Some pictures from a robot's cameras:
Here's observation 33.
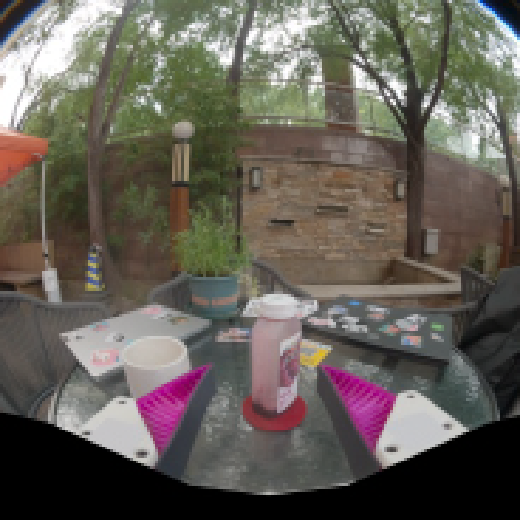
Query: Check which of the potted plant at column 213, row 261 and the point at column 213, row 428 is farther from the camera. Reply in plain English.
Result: Of the potted plant at column 213, row 261 and the point at column 213, row 428, the one with the larger depth is the potted plant at column 213, row 261.
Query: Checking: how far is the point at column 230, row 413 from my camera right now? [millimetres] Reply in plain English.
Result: The camera is separated from the point at column 230, row 413 by 288 mm.
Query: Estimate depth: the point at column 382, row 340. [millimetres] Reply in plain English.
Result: In this image, the depth of the point at column 382, row 340 is roughly 450 mm.
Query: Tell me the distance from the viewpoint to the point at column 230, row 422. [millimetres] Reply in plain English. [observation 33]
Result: Measured from the camera, the point at column 230, row 422 is 270 mm away.
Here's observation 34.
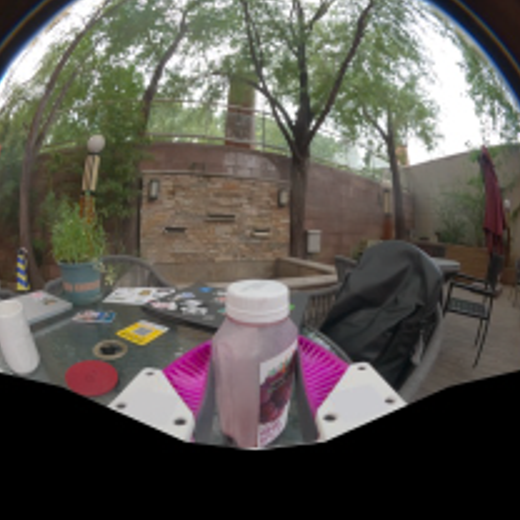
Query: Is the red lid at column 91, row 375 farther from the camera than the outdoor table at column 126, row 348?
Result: No
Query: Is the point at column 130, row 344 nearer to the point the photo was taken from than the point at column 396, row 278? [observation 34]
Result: Yes
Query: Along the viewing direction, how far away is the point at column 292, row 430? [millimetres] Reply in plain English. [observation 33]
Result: The point at column 292, row 430 lies at roughly 256 mm from the camera.
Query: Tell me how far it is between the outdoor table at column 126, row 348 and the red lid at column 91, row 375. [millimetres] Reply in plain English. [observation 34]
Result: Going straight from the outdoor table at column 126, row 348 to the red lid at column 91, row 375 covers 105 mm.
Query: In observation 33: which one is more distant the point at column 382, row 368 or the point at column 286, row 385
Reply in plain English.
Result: Of the two, the point at column 382, row 368 and the point at column 286, row 385, the farther is the point at column 382, row 368.
